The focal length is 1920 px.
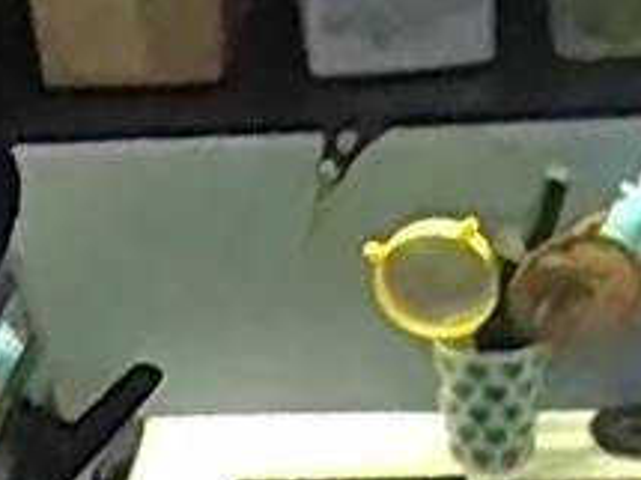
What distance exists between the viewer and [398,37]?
4.354 ft

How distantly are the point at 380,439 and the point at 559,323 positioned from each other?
186 millimetres

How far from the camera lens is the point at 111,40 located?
4.396 feet

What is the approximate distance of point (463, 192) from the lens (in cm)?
150.4

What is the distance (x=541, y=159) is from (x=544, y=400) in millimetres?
209

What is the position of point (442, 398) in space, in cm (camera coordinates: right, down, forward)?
(10.2, 13.2, 161.3)

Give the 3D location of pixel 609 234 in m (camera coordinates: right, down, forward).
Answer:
(0.235, -0.005, 1.566)

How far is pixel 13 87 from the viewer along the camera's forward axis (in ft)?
4.56

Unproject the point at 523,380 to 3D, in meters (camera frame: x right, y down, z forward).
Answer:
(0.166, 0.114, 1.573)

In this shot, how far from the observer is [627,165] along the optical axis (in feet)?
5.01

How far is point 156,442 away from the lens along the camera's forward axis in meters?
1.63

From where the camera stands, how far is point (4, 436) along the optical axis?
2.408 ft

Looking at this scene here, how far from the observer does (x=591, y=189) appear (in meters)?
1.54

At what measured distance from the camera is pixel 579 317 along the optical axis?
5.061 ft

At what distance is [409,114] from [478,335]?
0.23m

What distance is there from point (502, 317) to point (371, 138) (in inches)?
7.95

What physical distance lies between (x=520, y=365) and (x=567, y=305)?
7.5cm

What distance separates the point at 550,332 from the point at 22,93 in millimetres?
467
